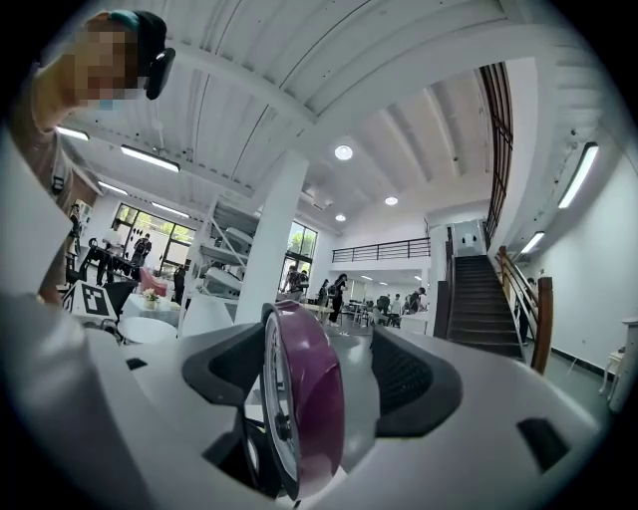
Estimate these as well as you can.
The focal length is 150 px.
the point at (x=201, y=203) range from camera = 3.56 m.
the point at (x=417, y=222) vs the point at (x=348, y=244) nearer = The point at (x=417, y=222).
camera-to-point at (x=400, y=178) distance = 6.04 m.
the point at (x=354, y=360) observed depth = 2.03 m.
